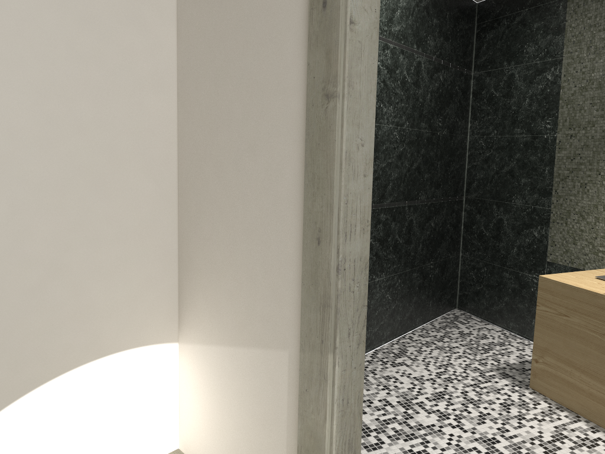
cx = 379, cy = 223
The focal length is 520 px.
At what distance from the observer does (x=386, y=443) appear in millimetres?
2571

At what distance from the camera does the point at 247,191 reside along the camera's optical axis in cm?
189

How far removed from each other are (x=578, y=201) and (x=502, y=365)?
1282 mm

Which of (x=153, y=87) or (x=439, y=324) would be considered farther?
(x=439, y=324)

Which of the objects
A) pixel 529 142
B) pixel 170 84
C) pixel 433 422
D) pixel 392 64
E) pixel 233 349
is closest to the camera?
pixel 233 349

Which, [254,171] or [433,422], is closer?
[254,171]

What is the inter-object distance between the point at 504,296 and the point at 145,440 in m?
2.98

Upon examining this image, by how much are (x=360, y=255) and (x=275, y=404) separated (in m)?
0.67

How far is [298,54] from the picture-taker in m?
1.64

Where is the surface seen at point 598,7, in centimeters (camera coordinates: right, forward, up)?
(149, 351, 146)

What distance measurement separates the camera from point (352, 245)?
1.58 meters

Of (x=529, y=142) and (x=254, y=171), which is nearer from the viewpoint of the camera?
(x=254, y=171)

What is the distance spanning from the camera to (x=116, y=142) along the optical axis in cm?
204

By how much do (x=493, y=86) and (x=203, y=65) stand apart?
2.96m

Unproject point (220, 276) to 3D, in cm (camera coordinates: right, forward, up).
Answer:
(-64, 208, -22)

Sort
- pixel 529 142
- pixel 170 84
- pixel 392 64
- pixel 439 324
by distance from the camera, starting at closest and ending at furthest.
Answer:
pixel 170 84 → pixel 392 64 → pixel 529 142 → pixel 439 324

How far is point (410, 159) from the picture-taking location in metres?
3.92

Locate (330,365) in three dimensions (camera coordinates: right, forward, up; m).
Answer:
(-0.15, 1.61, -0.44)

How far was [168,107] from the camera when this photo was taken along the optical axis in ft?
7.24

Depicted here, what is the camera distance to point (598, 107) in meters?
3.53

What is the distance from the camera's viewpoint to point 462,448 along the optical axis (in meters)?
2.56

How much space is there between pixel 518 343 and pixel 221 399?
2.61 m

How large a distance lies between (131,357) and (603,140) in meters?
3.10
